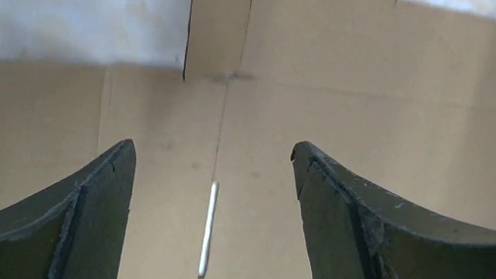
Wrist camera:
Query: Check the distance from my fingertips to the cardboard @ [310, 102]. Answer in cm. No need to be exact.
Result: Approximately 10 centimeters.
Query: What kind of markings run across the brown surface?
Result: Straight crease or seam lines
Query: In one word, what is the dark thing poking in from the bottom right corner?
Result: Gripper
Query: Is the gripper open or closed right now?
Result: The gripper is open, with a wide gap between its two fingers.
